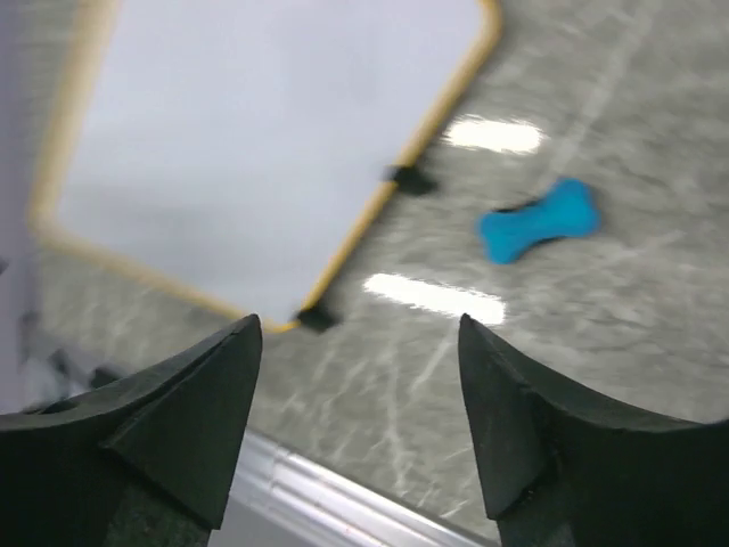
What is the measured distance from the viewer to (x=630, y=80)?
268 mm

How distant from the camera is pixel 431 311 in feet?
1.162

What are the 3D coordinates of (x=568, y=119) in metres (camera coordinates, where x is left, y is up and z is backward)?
(-0.126, 0.098, -0.287)

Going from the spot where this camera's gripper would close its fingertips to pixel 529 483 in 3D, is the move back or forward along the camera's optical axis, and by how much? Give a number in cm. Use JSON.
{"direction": "back", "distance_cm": 6.9}

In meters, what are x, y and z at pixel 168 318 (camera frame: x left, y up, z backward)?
(0.238, -0.055, -0.515)

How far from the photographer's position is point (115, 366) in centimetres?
58.5

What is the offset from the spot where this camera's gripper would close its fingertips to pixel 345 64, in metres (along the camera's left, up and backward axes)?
(0.013, 0.151, -0.136)

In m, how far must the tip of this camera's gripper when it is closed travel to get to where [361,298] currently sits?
0.235

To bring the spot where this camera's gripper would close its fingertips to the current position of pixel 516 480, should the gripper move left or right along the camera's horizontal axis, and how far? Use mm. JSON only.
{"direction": "right", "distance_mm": 33}

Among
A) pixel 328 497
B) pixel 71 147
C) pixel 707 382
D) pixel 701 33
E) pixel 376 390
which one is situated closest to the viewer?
pixel 701 33

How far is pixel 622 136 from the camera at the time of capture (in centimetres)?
27.4

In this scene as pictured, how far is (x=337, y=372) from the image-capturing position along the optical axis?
40.8 centimetres

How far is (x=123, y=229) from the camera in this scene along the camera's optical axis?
1.093 ft

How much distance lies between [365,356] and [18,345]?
0.623 meters

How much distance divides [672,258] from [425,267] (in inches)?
6.43

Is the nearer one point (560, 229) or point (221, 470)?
point (221, 470)

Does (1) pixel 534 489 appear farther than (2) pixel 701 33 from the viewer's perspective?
No

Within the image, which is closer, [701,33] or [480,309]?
[701,33]

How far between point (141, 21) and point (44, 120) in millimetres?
429

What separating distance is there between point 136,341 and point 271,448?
23.0cm

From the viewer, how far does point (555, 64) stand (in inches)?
11.26

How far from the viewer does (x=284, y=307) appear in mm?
382

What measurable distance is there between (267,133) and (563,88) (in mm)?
197

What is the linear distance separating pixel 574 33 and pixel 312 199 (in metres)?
0.204

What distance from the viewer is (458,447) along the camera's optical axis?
1.187 ft

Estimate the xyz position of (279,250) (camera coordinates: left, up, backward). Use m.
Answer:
(0.074, 0.017, -0.353)

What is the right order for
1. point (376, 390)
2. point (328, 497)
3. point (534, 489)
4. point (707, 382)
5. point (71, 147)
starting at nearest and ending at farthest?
point (534, 489), point (707, 382), point (71, 147), point (376, 390), point (328, 497)
